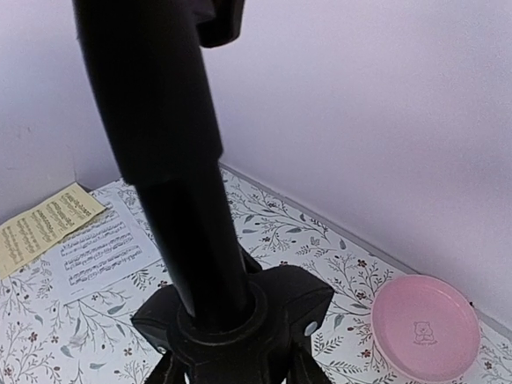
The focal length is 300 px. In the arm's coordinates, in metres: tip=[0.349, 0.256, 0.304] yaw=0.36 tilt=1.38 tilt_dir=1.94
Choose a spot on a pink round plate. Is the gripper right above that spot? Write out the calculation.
Pink round plate: at (426, 325)
Going straight down, the gripper lands at: (236, 362)
Offset right in the image ≈ 0.294 m
Offset up in the image ≈ 0.156 m
Image right, in the arm's axes = (cos(yaw), sin(yaw)) = (cos(0.36), sin(0.36)) = (0.936, 0.352)
Image up, in the arm's axes = (-sin(yaw), cos(yaw)) = (-0.352, 0.936)
Move = offset right × image right + offset up × image up = 0.294 × (0.936, 0.352) + 0.156 × (-0.352, 0.936) = (0.220, 0.250) m
New position = tip + move = (0.349, 0.256) + (0.220, 0.250) = (0.569, 0.506) m
Length of the move = √(0.220² + 0.250²) = 0.333 m
Lined up (within 0.02 m)? 0.333 ≥ 0.02, so no
